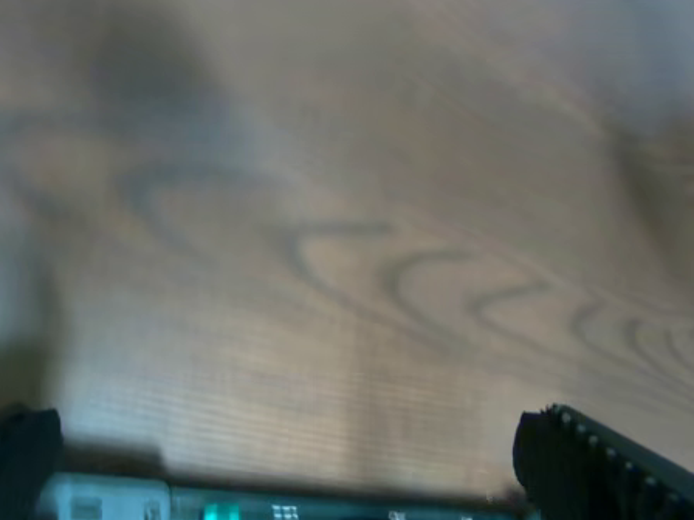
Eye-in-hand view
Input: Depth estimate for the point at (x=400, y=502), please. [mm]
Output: 392
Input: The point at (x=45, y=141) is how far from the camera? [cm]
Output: 27.4
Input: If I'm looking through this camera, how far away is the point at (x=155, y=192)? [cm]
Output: 30.7
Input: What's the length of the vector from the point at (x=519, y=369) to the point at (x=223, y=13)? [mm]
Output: 387
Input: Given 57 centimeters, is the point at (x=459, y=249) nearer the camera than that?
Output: yes
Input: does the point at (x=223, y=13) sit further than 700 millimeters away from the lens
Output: no
